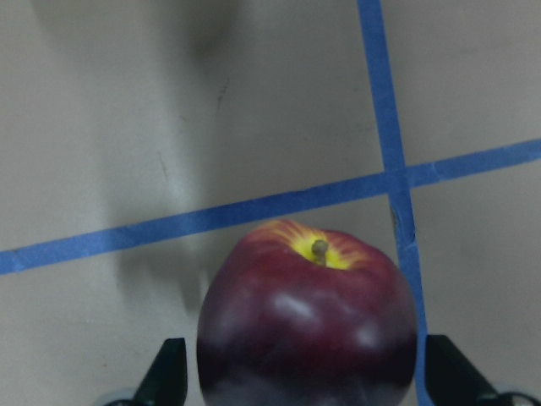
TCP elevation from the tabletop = 2.3 cm
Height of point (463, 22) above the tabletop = 0.0 cm
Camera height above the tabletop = 17.0 cm
